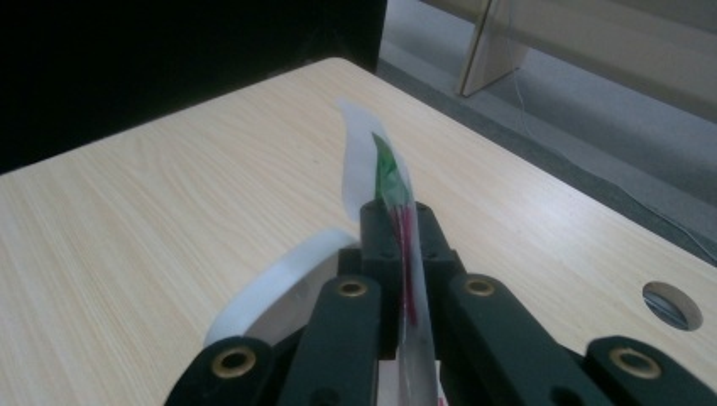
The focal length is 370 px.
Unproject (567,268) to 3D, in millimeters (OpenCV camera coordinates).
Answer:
(203, 63, 355)

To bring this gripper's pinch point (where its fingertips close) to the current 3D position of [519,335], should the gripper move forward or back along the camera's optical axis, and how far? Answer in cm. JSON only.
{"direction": "back", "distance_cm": 5.6}

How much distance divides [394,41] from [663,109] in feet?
4.803

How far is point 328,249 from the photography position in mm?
114

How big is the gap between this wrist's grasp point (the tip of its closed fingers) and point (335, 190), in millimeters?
290

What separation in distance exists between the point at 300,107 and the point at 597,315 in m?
0.410

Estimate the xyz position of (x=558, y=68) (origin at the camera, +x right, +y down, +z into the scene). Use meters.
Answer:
(1.151, -0.772, 2.093)

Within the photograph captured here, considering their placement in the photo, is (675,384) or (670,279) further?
(670,279)

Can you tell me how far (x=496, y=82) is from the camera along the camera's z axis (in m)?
1.917

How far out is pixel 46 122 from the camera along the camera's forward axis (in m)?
0.767

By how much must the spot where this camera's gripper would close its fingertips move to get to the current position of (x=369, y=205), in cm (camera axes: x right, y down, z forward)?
(-0.5, -0.6, 0.8)

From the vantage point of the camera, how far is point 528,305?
32.3cm

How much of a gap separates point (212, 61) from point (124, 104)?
0.243 m

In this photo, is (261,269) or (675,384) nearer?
(675,384)

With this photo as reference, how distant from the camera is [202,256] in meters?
0.330

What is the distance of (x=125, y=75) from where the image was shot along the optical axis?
0.824 meters

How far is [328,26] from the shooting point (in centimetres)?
120.8

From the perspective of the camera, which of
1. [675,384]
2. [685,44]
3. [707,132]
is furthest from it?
[707,132]

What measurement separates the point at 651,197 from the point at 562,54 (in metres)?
0.656

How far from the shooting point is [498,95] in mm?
1831

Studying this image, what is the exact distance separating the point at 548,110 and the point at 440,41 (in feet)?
2.599

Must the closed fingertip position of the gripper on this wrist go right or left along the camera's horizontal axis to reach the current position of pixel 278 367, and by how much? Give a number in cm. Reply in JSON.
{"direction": "left", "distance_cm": 2.2}

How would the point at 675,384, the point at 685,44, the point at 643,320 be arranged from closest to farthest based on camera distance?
1. the point at 675,384
2. the point at 643,320
3. the point at 685,44

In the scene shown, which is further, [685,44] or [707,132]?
[707,132]

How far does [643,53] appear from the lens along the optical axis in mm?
1238

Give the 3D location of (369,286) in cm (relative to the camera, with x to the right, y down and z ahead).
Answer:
(0.2, 1.6, 7.2)

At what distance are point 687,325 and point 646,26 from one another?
4.218 ft
